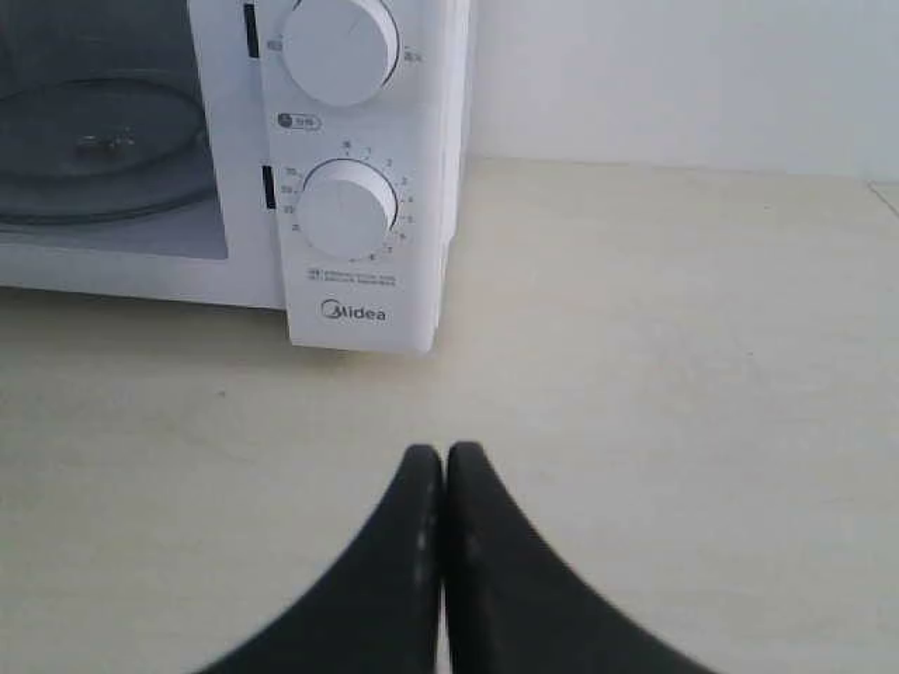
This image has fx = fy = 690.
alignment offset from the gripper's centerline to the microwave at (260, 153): Left 4 inches, up 1 inch
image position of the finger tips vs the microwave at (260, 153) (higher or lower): Lower
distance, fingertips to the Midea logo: 10 inches
